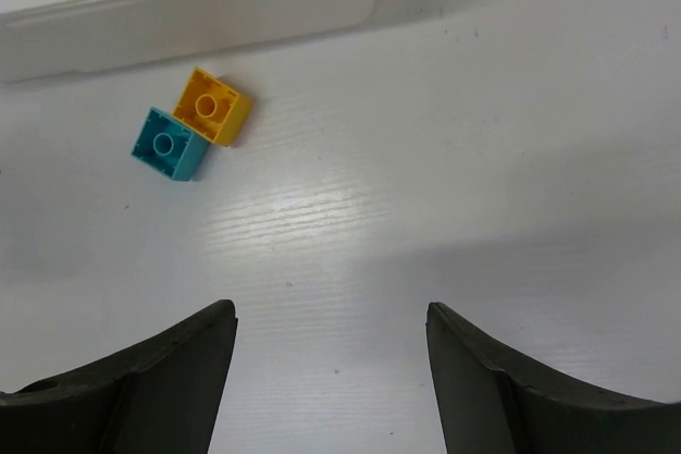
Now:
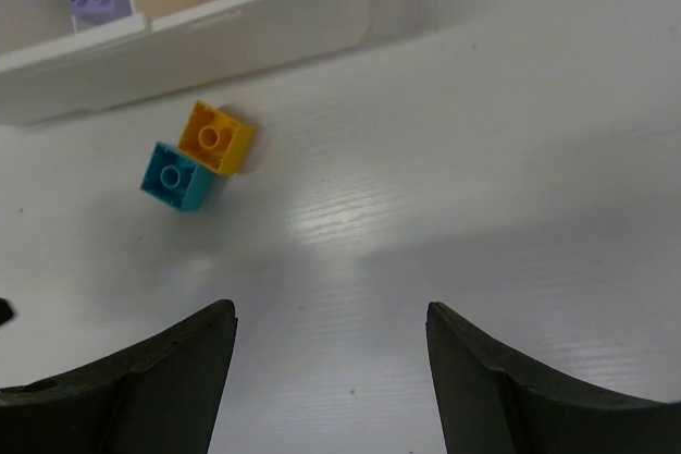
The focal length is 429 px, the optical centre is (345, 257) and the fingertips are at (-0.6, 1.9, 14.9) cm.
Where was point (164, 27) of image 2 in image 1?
out of view
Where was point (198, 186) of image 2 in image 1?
[192, 156]
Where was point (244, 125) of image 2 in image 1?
[242, 96]
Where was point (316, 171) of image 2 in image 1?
[312, 150]
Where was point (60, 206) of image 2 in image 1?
[44, 168]
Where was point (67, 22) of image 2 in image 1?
out of view
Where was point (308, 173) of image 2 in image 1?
[304, 151]
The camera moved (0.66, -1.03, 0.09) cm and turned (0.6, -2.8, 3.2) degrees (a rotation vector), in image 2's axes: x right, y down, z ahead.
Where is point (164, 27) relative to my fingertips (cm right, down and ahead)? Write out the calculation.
Match in image 1: out of view, so can't triangulate
Estimated depth ≈ 17.3 cm
Right of the camera ≈ -7.4 cm
Down from the camera ≈ -9.4 cm
From the fingertips = (right, down, depth) - fingertips = (-7.4, -9.4, 17.3) - (-0.6, 1.9, 14.9) = (-6.8, -11.3, 2.4) cm
Would the fingertips close on that exact spot? no
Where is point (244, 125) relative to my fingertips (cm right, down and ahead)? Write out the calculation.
Match in image 1: (242, 96)
Lens distortion: small, but the point shifts too little to triangulate reliably
Estimated depth ≈ 24.7 cm
Right of the camera = (x - centre x) × depth / focal length = (244 - 345) × 24.7 / 429 = -5.8 cm
Down from the camera = (y - centre y) × depth / focal length = (125 - 257) × 24.7 / 429 = -7.6 cm
From the fingertips = (right, down, depth) - fingertips = (-5.8, -7.6, 24.7) - (-0.6, 1.9, 14.9) = (-5.2, -9.5, 9.8) cm
Would the fingertips close on that exact spot? no
